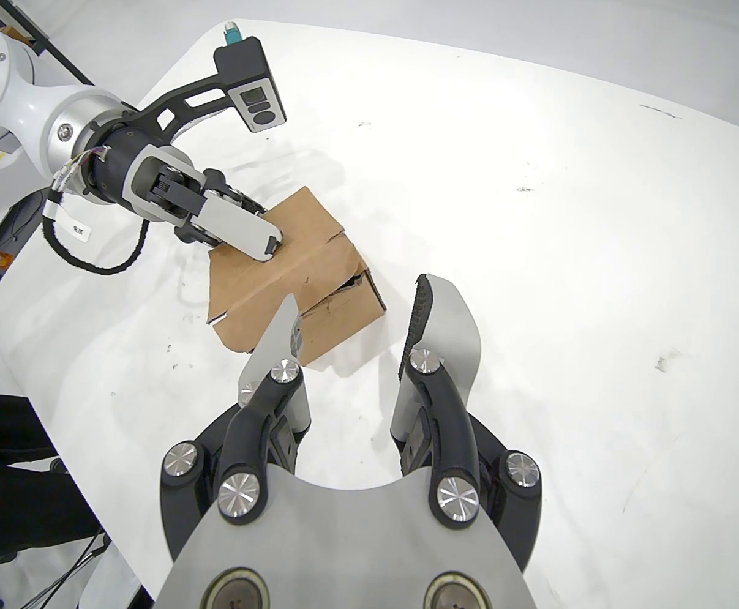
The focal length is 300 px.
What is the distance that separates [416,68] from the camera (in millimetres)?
307

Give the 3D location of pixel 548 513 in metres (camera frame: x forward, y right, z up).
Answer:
(0.180, 0.111, -0.131)

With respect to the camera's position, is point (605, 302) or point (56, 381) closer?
point (605, 302)

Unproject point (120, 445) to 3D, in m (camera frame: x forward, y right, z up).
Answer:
(0.257, -0.229, -0.130)

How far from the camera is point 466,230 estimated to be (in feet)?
0.803

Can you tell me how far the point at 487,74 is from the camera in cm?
28.5

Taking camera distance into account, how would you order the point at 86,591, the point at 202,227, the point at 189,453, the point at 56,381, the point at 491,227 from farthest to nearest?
the point at 86,591 > the point at 56,381 > the point at 491,227 > the point at 202,227 > the point at 189,453

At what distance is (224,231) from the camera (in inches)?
6.14

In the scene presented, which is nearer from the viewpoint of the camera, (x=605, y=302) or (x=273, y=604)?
(x=273, y=604)

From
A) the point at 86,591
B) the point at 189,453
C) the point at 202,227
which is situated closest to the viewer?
the point at 189,453

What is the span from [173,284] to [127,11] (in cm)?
349.2

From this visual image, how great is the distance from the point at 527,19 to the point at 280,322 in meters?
1.813

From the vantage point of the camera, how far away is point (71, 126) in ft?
0.550

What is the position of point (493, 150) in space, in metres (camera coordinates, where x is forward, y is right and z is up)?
(0.260, 0.111, 0.140)

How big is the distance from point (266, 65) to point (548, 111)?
0.250 meters

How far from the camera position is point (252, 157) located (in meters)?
0.323

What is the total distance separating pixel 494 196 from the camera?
0.812 ft

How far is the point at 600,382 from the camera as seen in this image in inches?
7.64

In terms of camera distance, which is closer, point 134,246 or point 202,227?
point 202,227

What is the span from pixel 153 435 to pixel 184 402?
0.040 m

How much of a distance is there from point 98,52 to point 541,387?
3.458 m

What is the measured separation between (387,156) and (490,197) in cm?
10.8

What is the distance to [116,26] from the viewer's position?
200.7cm
